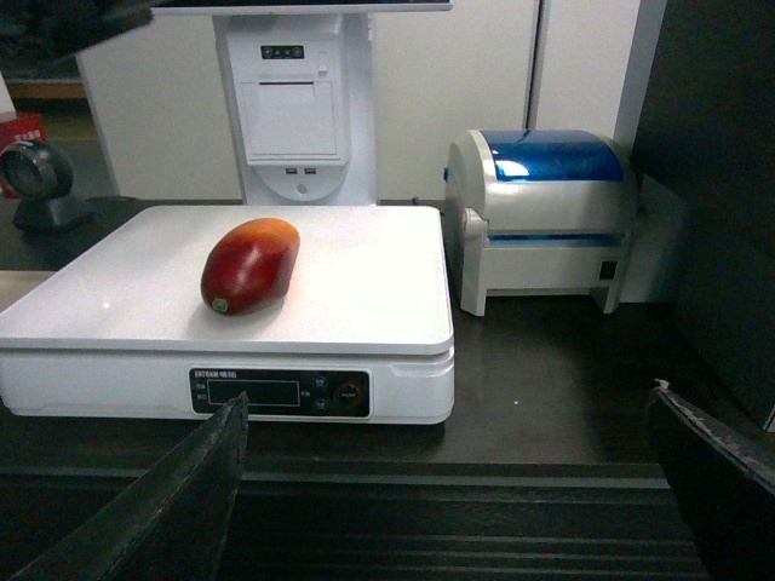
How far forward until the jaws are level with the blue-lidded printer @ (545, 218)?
Along the tool axis, the blue-lidded printer @ (545, 218) sits beyond the tool tip by 14.6 inches.

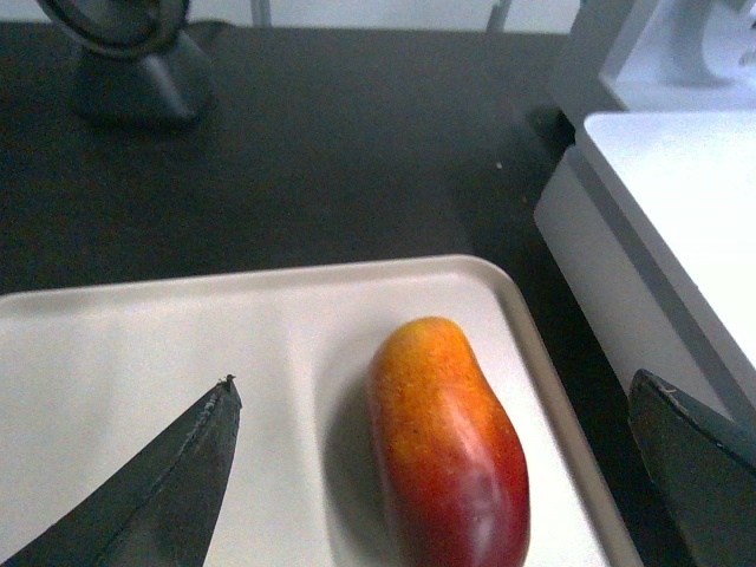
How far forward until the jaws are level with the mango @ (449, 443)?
Along the tool axis, the mango @ (449, 443) sits beyond the tool tip by 1.9 inches.

